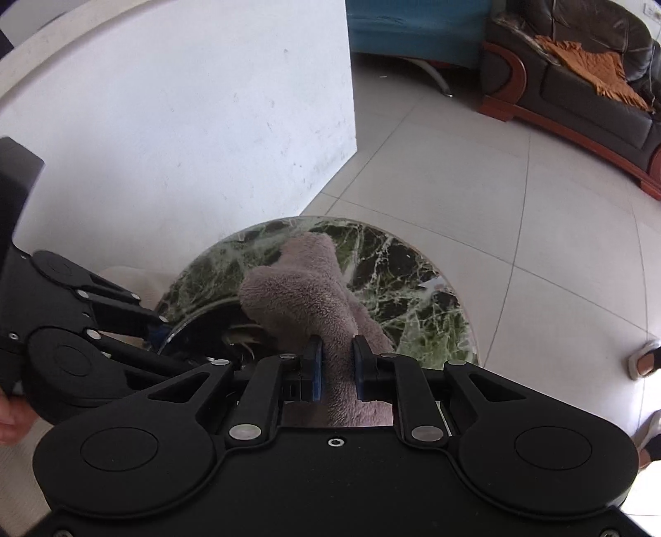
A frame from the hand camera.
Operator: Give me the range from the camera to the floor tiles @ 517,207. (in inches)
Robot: The distance from the camera to the floor tiles @ 517,207 is 39.1 inches.
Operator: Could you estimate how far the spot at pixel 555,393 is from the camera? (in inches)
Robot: From the viewpoint of this photo, the spot at pixel 555,393 is 24.8 inches away.
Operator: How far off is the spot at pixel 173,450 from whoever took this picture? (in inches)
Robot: Relative to the camera, the spot at pixel 173,450 sits at a depth of 1.8 inches.
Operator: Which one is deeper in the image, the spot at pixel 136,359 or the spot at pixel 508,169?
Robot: Of the spot at pixel 508,169 and the spot at pixel 136,359, the one farther from the camera is the spot at pixel 508,169.
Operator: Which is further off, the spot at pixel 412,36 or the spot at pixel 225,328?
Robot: For the spot at pixel 412,36 versus the spot at pixel 225,328, the deeper object is the spot at pixel 412,36.
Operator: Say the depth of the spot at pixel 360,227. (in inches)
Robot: The distance between the camera and the spot at pixel 360,227 comes out to 11.9 inches.
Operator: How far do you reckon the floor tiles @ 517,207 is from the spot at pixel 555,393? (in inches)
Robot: Measured in 3D, the distance from the floor tiles @ 517,207 to the spot at pixel 555,393 is 26.8 inches.
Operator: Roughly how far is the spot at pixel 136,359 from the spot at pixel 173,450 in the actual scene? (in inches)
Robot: In the real scene, the spot at pixel 136,359 and the spot at pixel 173,450 are separated by 4.1 inches, point to point.
